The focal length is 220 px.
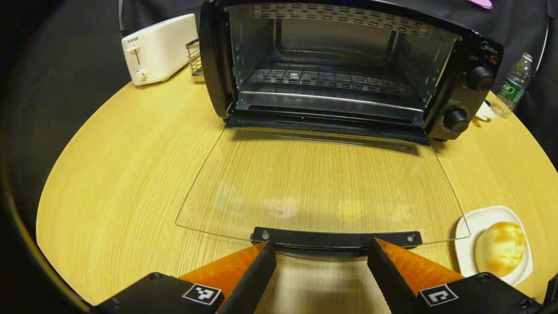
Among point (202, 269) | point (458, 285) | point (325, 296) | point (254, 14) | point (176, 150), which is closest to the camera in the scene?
point (458, 285)

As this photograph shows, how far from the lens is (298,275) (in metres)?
0.151

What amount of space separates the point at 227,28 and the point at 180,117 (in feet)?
0.608

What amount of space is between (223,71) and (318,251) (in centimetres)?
22.6

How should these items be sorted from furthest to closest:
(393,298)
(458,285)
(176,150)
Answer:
1. (176,150)
2. (393,298)
3. (458,285)

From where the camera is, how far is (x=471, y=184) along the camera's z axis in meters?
0.185

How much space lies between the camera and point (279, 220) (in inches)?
7.41

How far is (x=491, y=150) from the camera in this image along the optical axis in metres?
0.219

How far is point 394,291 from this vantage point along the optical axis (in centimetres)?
7.8

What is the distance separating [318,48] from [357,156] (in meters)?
0.264

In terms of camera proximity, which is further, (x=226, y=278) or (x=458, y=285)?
(x=226, y=278)

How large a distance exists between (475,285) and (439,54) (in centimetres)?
25.6

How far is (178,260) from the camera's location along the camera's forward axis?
16.1cm

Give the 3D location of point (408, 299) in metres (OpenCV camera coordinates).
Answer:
(0.053, 0.076, 0.062)

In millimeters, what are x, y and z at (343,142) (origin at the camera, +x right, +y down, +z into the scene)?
(80, -21, 254)

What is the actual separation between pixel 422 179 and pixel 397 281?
0.558 feet

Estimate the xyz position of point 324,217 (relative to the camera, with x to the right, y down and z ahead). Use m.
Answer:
(0.041, 0.064, 0.187)

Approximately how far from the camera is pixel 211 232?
183 mm

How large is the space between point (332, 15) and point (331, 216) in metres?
0.222

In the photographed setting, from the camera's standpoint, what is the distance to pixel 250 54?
0.252 m

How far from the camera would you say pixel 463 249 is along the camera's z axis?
0.129 meters

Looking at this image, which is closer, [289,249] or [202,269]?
[202,269]

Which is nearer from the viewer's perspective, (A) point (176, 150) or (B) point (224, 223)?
(B) point (224, 223)
